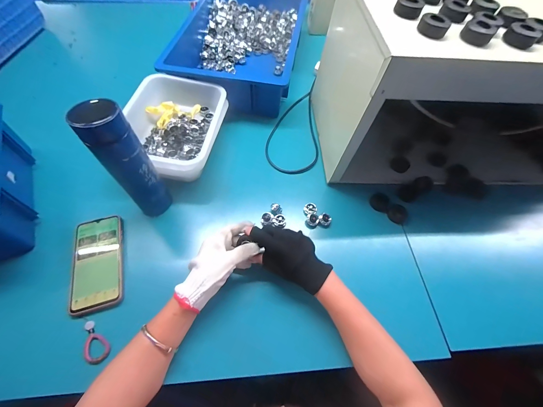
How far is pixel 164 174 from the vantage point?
474mm

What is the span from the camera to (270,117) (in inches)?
25.29

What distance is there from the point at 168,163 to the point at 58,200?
348mm

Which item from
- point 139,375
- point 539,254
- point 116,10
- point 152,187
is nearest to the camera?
point 139,375

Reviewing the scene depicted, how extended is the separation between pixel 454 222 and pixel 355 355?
37.7cm

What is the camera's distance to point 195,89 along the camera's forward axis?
612mm

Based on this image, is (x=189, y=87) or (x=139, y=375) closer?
(x=139, y=375)

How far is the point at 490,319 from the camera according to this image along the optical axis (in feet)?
1.64

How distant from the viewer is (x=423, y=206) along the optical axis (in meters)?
0.54

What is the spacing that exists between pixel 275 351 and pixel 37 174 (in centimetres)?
64.7

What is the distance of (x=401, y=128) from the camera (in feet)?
1.97

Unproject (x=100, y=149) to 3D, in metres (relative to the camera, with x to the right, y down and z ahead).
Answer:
(-0.239, -0.076, 0.340)

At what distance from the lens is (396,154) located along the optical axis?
0.57 meters

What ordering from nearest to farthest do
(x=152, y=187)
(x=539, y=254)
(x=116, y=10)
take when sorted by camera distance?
(x=152, y=187)
(x=539, y=254)
(x=116, y=10)

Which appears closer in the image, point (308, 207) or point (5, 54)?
point (308, 207)

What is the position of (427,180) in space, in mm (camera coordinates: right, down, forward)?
(346, -52, 540)

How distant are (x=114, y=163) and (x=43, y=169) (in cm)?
38.0

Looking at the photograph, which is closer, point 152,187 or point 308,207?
point 152,187

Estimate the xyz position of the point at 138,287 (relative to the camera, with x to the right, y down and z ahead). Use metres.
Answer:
(-0.299, 0.188, 0.546)

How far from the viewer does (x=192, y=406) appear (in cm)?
56.7

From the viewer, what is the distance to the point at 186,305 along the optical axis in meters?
0.35

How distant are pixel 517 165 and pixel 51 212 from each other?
1.12 metres

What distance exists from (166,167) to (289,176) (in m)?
0.28
